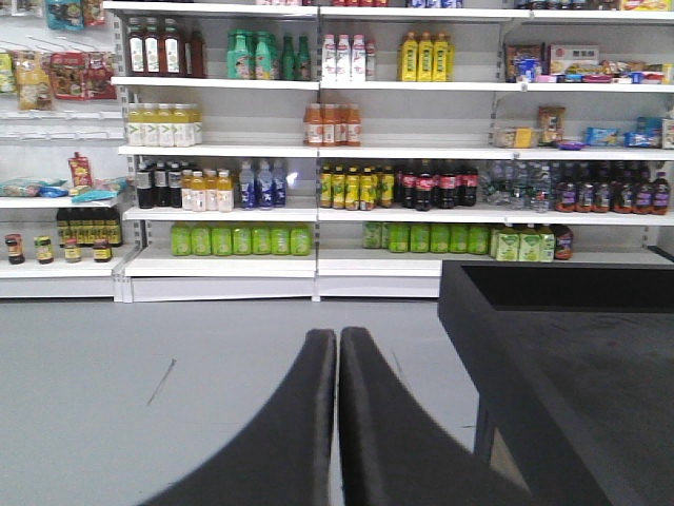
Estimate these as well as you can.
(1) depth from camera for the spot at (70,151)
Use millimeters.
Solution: Around 2584 mm.
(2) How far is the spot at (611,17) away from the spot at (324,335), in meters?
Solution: Approximately 2.589 m.
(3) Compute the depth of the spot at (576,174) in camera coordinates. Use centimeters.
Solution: 251.3 cm, roughly.
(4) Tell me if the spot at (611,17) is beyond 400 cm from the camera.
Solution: no
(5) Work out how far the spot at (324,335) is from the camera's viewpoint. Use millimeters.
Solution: About 112 mm from the camera.
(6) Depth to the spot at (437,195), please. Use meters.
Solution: Roughly 2.497 m.
